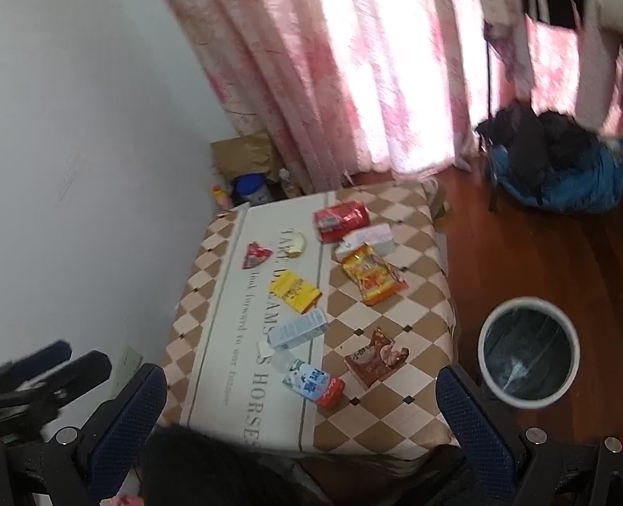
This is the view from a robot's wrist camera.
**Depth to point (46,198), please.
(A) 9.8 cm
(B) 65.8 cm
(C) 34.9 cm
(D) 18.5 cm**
B

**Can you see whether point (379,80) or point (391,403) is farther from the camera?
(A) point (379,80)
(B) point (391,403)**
A

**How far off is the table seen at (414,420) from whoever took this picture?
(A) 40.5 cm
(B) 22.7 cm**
A

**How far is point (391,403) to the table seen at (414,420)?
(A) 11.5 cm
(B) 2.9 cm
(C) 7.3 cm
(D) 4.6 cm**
D

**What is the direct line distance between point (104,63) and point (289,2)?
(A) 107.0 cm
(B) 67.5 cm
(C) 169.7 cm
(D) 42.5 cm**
B

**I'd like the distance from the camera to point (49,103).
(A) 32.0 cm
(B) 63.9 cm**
B

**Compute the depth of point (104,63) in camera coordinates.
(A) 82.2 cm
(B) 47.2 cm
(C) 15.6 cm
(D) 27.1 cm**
A

